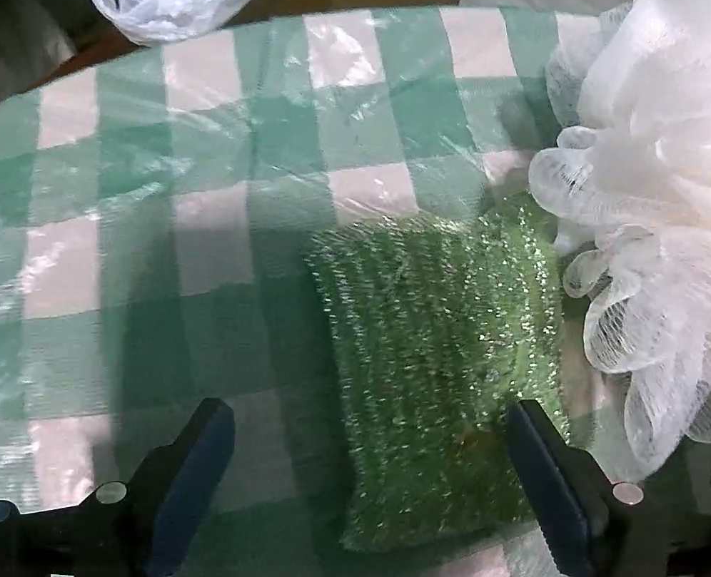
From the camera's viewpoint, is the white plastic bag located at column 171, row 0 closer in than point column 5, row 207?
No.
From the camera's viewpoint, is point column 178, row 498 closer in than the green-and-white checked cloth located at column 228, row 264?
Yes.
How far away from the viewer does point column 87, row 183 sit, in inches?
5.3
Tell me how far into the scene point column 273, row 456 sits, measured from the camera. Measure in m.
0.123
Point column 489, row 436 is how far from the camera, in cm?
11.8
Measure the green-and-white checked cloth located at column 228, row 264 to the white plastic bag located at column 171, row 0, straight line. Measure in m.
0.258
